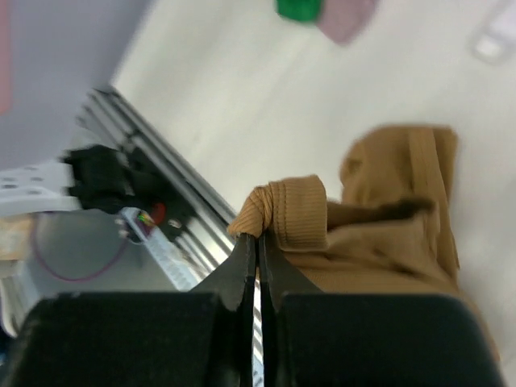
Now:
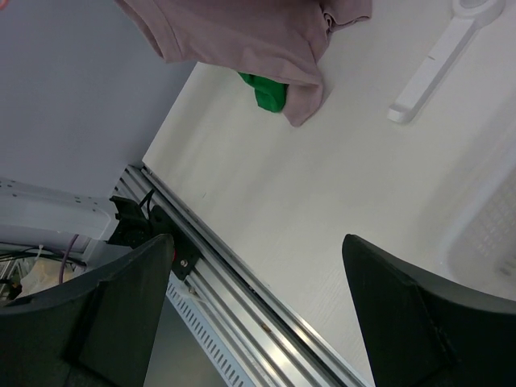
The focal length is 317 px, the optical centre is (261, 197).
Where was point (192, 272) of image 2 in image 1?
[184, 234]
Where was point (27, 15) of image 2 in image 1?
out of view
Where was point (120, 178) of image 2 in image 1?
[85, 106]
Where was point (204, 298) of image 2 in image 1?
[201, 267]
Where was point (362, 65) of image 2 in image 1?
out of view
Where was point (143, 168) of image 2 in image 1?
[112, 94]
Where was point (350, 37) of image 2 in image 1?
out of view
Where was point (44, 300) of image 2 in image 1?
on the gripper
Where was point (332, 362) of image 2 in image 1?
hidden
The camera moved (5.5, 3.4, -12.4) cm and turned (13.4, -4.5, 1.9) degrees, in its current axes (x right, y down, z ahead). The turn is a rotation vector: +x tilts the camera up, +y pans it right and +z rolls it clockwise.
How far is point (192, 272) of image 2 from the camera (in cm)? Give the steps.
Same point in image 1: (184, 234)
Lens distortion: small
Corrected for the turn = (184, 234) rotated by (-13.4, 4.5, -1.9) degrees = (209, 314)
Disparity in y = 314 - 272 = 42 px
Pixels from centre = 314 - 197 = 117 px
Depth = (focal length · move down - pixels from centre · move ahead) / disparity = (317 · 3.4 - 117 · (-12.4)) / 42 = (1077.8 - (-1450.8)) / 42 = 2528.6 / 42 = 60.2 cm
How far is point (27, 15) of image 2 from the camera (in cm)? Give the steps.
Same point in image 1: out of view, so can't triangulate
Depth by eye ≈ 59.3 cm
